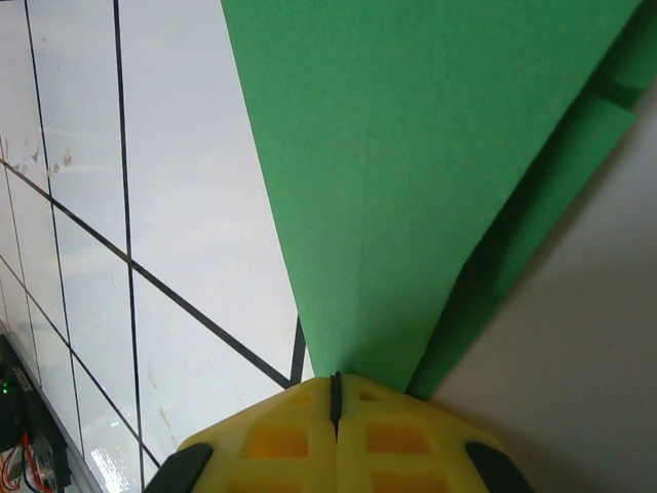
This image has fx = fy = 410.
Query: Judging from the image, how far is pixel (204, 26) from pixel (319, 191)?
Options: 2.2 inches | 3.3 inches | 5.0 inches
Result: 2.2 inches
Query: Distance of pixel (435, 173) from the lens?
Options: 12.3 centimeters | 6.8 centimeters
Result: 6.8 centimeters
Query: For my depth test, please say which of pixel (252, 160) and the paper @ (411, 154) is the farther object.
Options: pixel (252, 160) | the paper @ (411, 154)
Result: pixel (252, 160)
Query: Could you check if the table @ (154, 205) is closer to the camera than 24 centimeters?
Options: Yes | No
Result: Yes
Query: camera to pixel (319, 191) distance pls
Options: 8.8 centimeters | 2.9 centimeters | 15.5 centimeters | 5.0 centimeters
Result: 8.8 centimeters
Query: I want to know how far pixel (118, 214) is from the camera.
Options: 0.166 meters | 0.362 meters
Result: 0.166 meters
